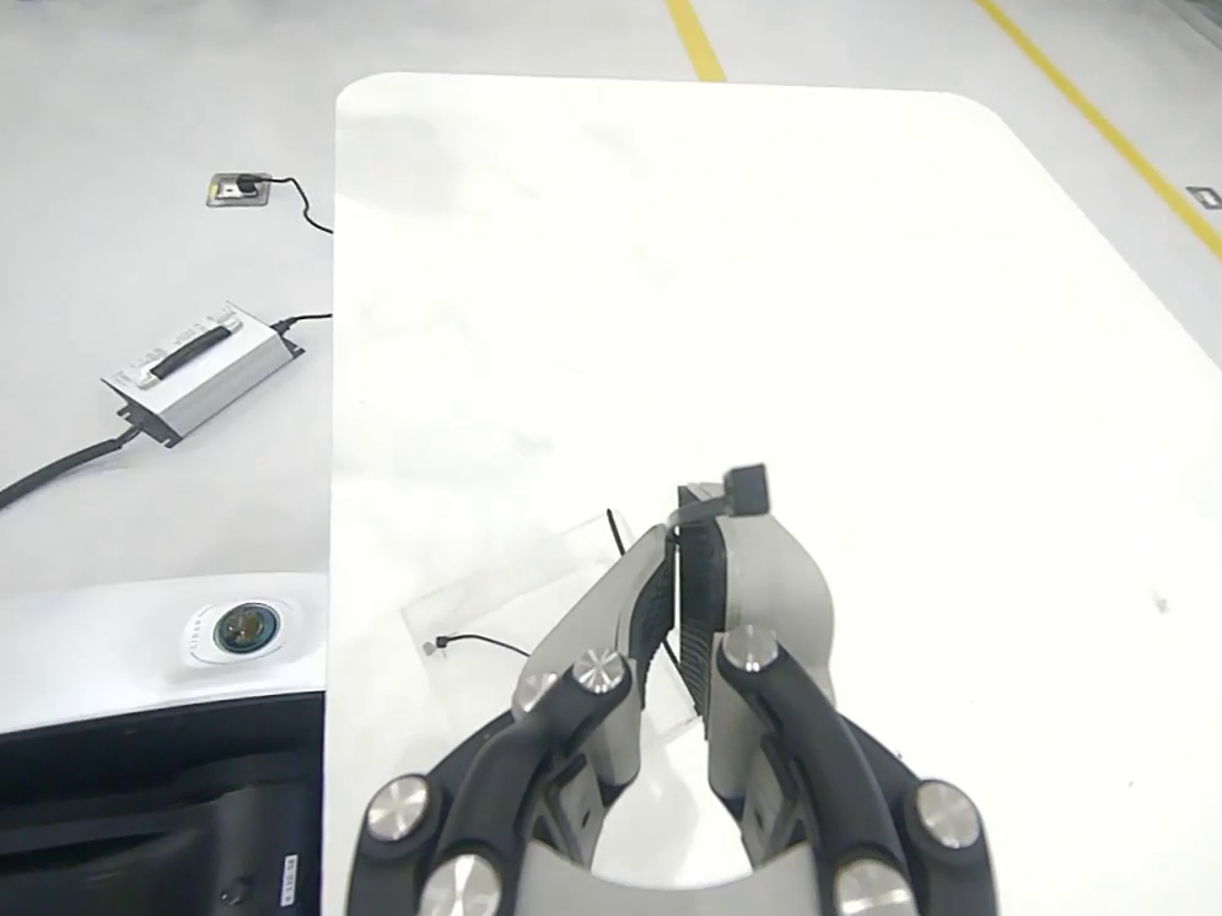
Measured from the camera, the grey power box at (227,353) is 39.0 in away.
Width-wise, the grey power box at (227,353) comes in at 5.8 in.
